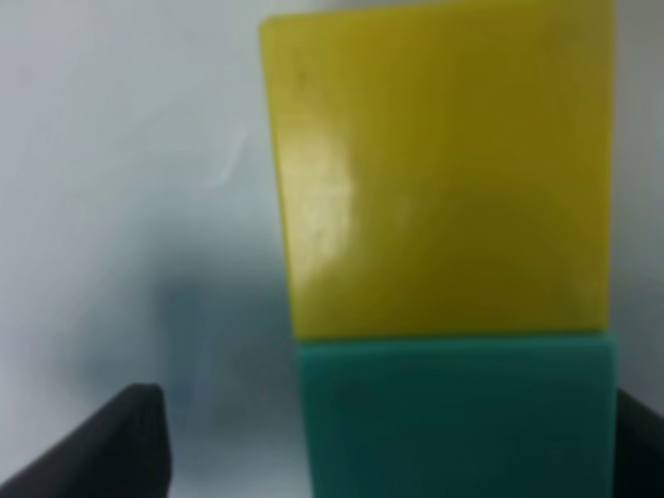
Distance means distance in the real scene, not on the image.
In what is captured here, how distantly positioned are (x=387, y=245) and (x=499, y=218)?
0.051 ft

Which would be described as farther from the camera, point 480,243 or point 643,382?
point 643,382

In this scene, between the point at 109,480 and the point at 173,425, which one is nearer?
the point at 109,480

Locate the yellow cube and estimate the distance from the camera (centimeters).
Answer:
(436, 176), 8.4 centimeters

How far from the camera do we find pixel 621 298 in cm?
10.6

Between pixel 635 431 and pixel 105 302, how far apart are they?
93 millimetres

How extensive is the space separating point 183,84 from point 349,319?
0.175ft

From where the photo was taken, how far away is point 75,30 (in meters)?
0.113

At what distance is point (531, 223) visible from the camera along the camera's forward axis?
8.4cm

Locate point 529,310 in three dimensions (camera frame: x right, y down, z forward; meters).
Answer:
(0.027, 0.008, 0.086)

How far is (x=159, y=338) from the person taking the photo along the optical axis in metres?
0.120

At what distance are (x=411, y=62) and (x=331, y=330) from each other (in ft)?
0.125

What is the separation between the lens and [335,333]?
0.294 feet

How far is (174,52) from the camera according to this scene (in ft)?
0.362

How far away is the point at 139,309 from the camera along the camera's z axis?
11.9 cm

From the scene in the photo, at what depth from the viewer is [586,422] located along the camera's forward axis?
0.088 meters

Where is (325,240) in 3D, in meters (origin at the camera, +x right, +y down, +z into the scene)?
(-0.001, -0.002, 0.087)

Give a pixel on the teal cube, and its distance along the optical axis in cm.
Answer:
(457, 420), 8.9 cm
